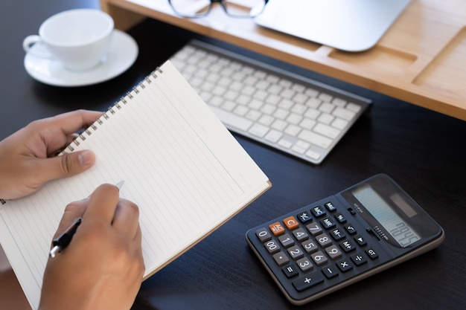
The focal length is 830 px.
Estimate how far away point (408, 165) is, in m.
0.908
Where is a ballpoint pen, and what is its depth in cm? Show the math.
Pixel: (69, 233)
Edges: (50, 256), (120, 181)
Span in pixels = sqrt((120 - 50)^2 + (256 - 181)^2) = 103 px
Actual span ≈ 9.4 cm
Distance = focal length * actual span / span in pixels = 830 * 9.4 / 103 = 75.7 cm
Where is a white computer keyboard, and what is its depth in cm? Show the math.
Pixel: (270, 101)
Edges: (170, 58), (345, 132)
Span in pixels = sqrt((345 - 170)^2 + (132 - 58)^2) = 190 px
Actual span ≈ 22.3 cm
Distance = focal length * actual span / span in pixels = 830 * 22.3 / 190 = 97.4 cm
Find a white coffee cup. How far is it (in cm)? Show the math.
Pixel: (74, 38)
Edges: (22, 45), (112, 32)
Span in pixels = sqrt((112 - 22)^2 + (45 - 32)^2) = 91 px
Actual span ≈ 11.3 cm
Distance = focal length * actual span / span in pixels = 830 * 11.3 / 91 = 103.1 cm
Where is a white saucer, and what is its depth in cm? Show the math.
Pixel: (87, 77)
Edges: (29, 74), (136, 55)
Span in pixels = sqrt((136 - 29)^2 + (74 - 55)^2) = 109 px
Actual span ≈ 13.7 cm
Distance = focal length * actual span / span in pixels = 830 * 13.7 / 109 = 104.3 cm
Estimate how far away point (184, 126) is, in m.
0.831
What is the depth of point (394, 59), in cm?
93.5
